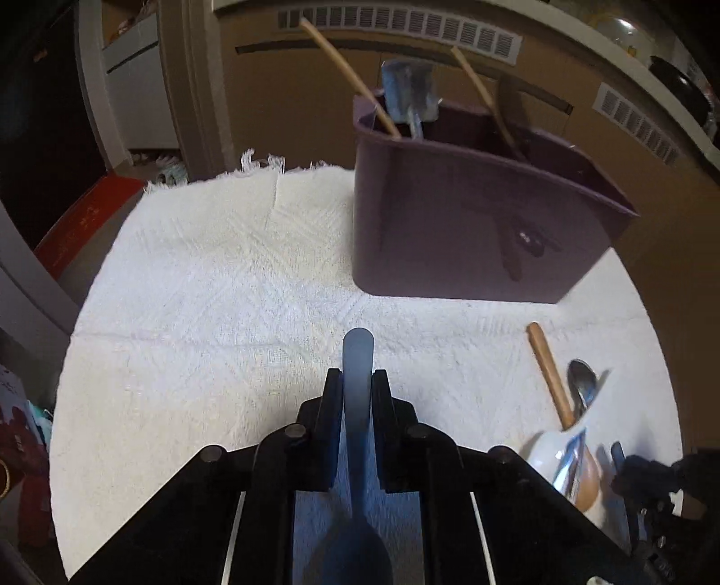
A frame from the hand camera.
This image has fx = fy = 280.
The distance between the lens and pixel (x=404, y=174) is 10.7 centimetres.
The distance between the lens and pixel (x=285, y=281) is 17.8 centimetres.
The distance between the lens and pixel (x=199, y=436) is 12.0 centimetres.
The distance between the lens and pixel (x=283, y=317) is 16.4 centimetres.
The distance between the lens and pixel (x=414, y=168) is 10.4 centimetres.
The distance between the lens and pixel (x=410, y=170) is 10.5 centimetres.
